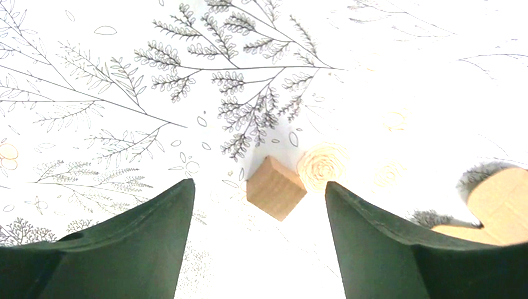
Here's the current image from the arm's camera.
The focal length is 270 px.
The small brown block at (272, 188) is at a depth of 6 inches.
